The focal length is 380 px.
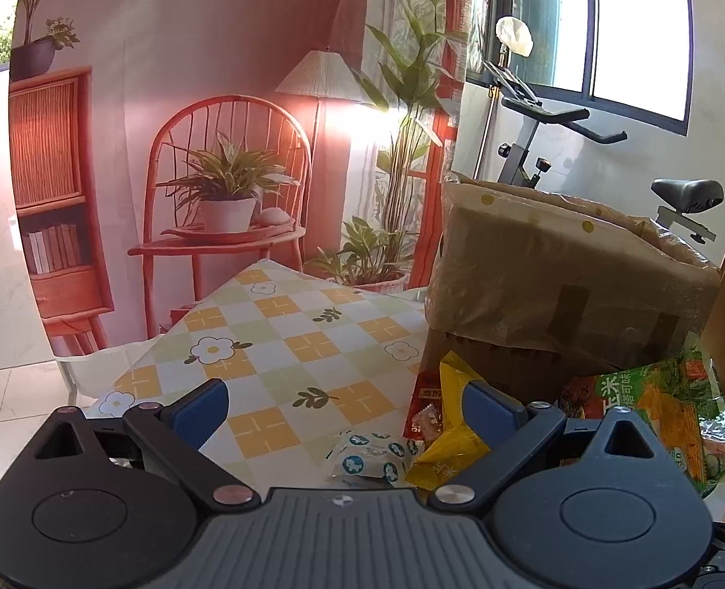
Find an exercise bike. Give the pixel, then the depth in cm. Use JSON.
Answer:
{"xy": [553, 120], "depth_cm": 88.0}

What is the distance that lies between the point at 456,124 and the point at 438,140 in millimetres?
89

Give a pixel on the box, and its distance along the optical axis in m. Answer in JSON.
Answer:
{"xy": [568, 277], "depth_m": 0.290}

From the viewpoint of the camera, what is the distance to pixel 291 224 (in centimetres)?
96.9

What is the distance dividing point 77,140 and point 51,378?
0.835 m

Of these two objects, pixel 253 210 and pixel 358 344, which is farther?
pixel 253 210

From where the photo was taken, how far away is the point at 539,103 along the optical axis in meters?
1.150

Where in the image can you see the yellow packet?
(452, 438)

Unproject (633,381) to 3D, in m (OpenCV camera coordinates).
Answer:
(0.213, 0.067, 0.233)

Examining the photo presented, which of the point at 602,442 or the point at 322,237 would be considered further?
the point at 322,237

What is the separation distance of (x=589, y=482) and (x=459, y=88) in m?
1.219

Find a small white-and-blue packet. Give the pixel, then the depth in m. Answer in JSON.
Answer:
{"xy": [369, 461], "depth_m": 0.298}

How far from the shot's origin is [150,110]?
64.1 cm

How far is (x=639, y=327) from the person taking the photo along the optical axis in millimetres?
284

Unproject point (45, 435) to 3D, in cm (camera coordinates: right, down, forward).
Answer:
(-8.0, 3.6, 6.5)

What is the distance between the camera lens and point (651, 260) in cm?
25.4

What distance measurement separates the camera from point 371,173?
102.6cm

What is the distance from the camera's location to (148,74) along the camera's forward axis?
59.8 centimetres

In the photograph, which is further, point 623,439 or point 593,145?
point 593,145

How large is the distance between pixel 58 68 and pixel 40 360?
98.7 cm

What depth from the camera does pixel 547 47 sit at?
1357 mm
